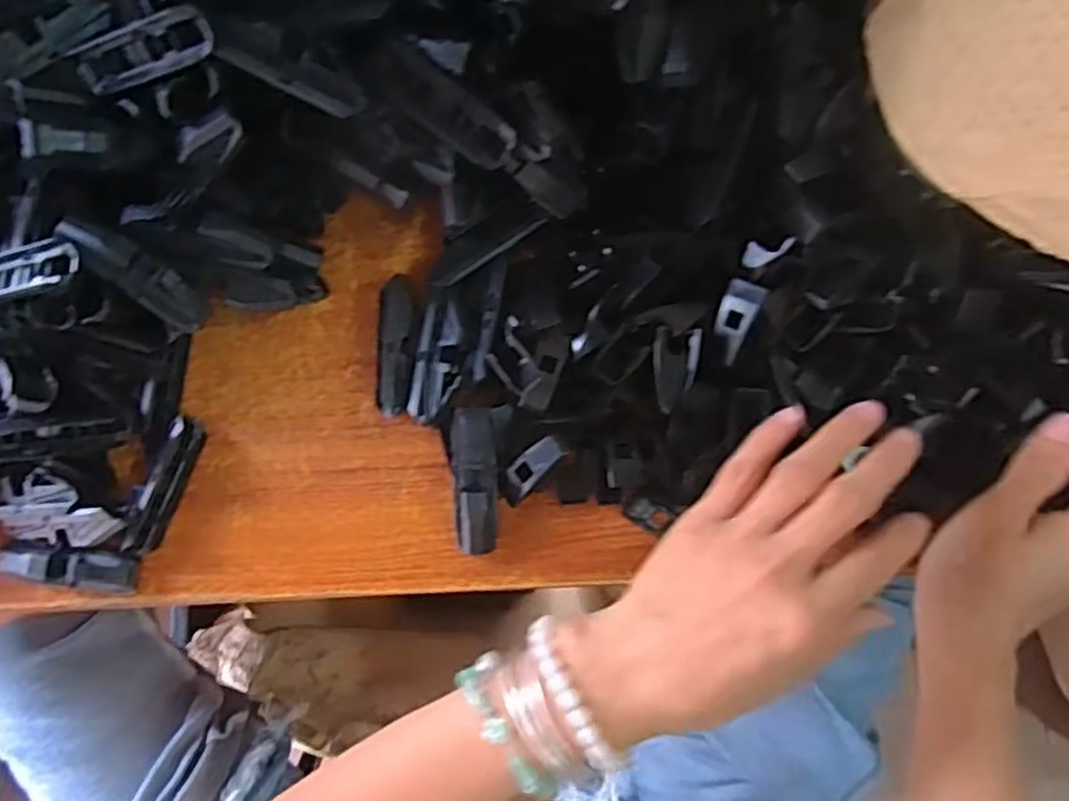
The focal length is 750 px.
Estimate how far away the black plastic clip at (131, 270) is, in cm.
34.5
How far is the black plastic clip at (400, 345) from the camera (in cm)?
38.8
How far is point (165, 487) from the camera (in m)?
0.381
